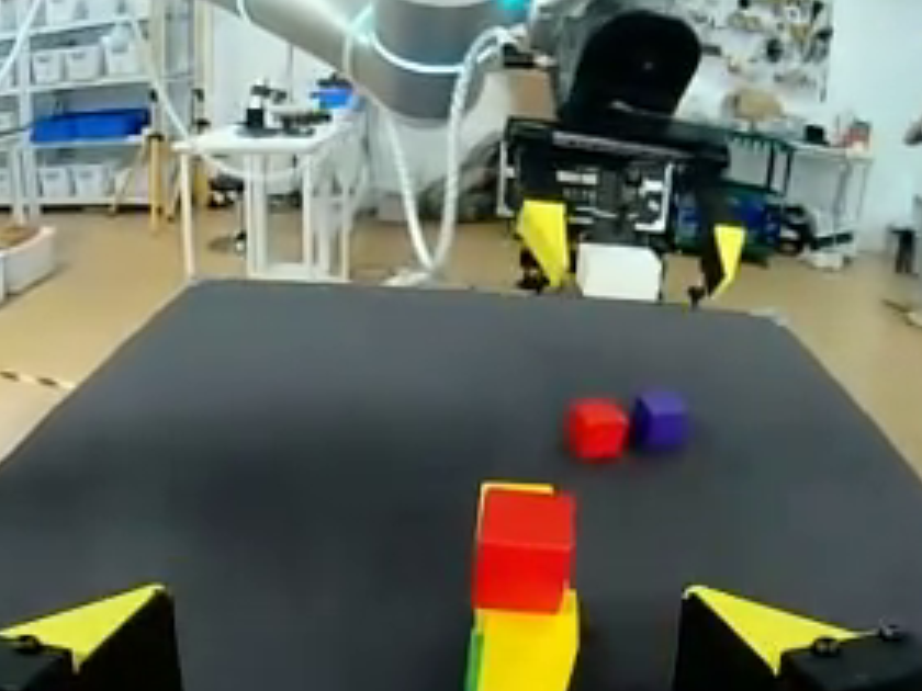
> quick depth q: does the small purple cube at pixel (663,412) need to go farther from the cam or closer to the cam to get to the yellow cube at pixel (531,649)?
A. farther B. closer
B.
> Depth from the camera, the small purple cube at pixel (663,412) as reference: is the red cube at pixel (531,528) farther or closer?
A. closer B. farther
A.
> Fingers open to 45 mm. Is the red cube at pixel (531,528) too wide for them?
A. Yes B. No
B.
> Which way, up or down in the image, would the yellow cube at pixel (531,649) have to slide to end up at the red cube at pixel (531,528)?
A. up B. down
A.
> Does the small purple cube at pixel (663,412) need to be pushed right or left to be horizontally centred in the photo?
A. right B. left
B.
